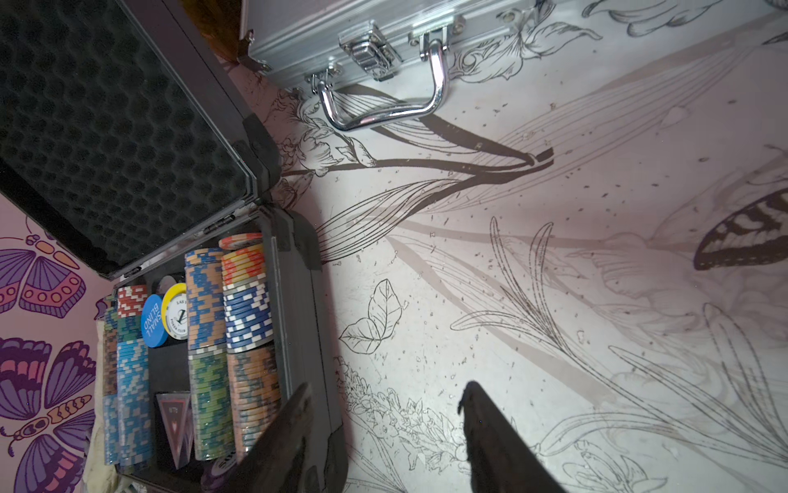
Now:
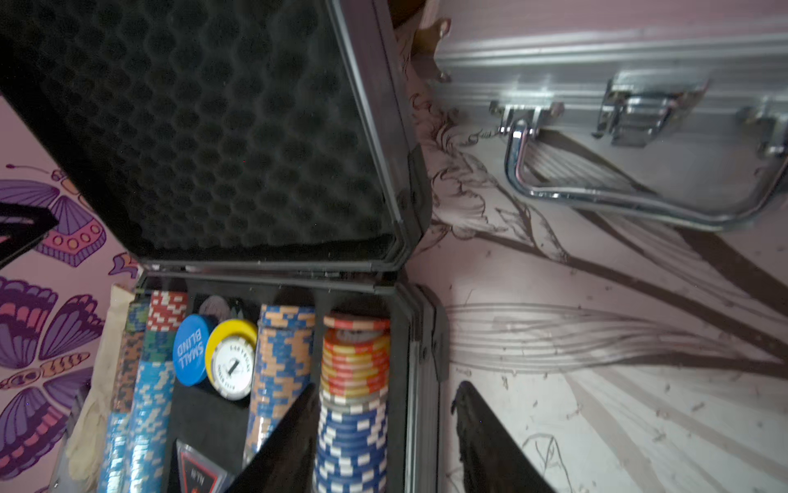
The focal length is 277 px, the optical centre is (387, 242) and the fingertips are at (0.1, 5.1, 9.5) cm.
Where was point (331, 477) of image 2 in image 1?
[232, 334]
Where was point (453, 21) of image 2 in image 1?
[254, 30]
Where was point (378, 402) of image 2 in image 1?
[257, 282]
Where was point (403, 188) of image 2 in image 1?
[240, 141]
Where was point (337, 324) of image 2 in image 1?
[223, 242]
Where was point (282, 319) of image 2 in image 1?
[197, 258]
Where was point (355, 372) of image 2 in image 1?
[237, 266]
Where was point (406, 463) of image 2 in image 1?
[278, 313]
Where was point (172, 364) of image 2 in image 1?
[142, 339]
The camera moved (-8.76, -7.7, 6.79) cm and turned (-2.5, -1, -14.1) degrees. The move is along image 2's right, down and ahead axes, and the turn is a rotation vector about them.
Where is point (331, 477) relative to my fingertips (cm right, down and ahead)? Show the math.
Match in image 1: (232, 334)
Lens distortion: small
With the camera's turn undone = (232, 334) rotated by (2.5, 1, 14.1) degrees = (224, 281)
Shift in y = 281 − 477 = -196 px
Pixels from centre = 281 − 242 = 39 px
Depth = (focal length × move down − pixels from centre × move ahead) ÷ shift = (277 × (-7.7) − 39 × 6.79) ÷ (-196) = (-2132.9 − 264.81) ÷ (-196) = -2397.71 ÷ (-196) = 12.2 cm
Right of the camera ≈ -2.5 cm
Down from the camera ≈ 9.7 cm
From the fingertips = (right, down, depth) − fingertips = (-2.5, 9.7, 12.2) − (0.1, 5.1, 9.5) = (-2.6, 4.6, 2.7) cm
Is that point where the fingertips would close? no
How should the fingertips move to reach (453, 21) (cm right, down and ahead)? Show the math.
Match in image 1: (254, 30)
Lens distortion: small
With the camera's turn undone = (254, 30) rotated by (2.5, 1, 14.1) degrees = (314, -15)
Shift in x = 314 − 453 = -139 px
Pixels from centre = 314 − 387 = -73 px
Depth = (focal length × move right − pixels from centre × move ahead) ÷ shift = (277 × (-8.76) − (-73) × 6.79) ÷ (-139) = (-2426.52 − (-495.67)) ÷ (-139) = -1930.85 ÷ (-139) = 13.9 cm
Right of the camera ≈ 3.3 cm
Down from the camera ≈ -10.4 cm
From the fingertips = (right, down, depth) − fingertips = (3.3, -10.4, 13.9) − (0.1, 5.1, 9.5) = (3.2, -15.5, 4.4) cm
Is that point where the fingertips would close? no
